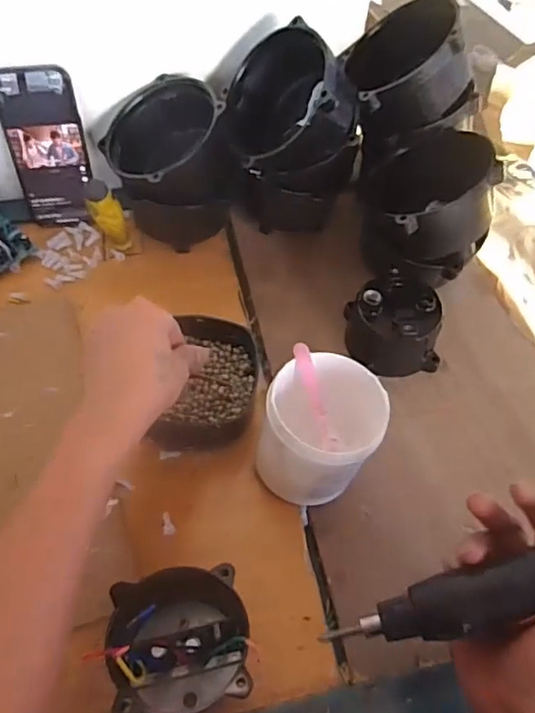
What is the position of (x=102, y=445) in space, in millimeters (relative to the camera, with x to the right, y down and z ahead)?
(-107, 58, 363)

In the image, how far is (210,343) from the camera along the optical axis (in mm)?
565

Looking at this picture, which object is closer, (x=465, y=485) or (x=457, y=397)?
(x=465, y=485)

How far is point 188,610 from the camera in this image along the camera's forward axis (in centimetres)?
43.1

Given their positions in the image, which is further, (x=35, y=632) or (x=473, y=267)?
(x=473, y=267)

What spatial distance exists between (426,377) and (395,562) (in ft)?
0.66

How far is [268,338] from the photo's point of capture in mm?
626

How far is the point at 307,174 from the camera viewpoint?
59.9cm

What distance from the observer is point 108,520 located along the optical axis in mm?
477

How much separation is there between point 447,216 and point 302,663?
0.41 m

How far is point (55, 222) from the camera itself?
68.4 centimetres

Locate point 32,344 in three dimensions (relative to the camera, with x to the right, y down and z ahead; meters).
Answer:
(-0.237, -0.011, 0.572)

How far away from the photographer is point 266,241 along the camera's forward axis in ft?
2.23

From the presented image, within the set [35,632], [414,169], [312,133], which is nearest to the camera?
[35,632]

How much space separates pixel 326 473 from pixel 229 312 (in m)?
0.25

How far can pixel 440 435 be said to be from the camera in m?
0.55

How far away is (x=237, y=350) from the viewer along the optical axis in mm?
560

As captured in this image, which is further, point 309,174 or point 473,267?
point 473,267

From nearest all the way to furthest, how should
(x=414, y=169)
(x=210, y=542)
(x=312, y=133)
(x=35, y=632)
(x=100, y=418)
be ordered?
(x=35, y=632) < (x=100, y=418) < (x=210, y=542) < (x=312, y=133) < (x=414, y=169)

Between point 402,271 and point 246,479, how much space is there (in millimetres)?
260

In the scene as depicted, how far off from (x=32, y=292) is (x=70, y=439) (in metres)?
0.31

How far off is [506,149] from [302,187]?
1.25m

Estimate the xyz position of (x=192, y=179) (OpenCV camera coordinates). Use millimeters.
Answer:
(-78, -183, 604)
